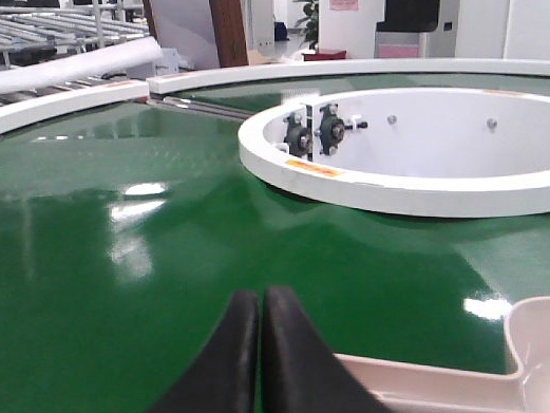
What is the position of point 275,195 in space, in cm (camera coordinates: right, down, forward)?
(0.0, -1.3, 67.3)

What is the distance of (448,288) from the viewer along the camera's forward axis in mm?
461

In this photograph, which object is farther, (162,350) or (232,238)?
(232,238)

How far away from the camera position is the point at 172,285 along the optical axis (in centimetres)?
48.0

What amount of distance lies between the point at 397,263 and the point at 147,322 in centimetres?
23.7

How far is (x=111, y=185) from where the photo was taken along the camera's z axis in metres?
0.727

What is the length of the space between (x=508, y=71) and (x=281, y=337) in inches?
64.09

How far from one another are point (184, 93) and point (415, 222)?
956 millimetres

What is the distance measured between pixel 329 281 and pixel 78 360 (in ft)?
0.722

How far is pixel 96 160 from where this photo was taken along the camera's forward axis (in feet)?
2.772

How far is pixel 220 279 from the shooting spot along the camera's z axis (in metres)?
0.488

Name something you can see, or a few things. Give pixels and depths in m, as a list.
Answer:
- dustpan handle [432,385]: 0.245 m

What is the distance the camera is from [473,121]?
1091mm

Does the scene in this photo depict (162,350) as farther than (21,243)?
No

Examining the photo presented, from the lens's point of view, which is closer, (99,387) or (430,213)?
(99,387)

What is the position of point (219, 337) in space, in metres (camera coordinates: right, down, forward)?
(-0.010, 0.023, 0.094)

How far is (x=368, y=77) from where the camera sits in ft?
5.127

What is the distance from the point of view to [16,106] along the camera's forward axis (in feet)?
3.559
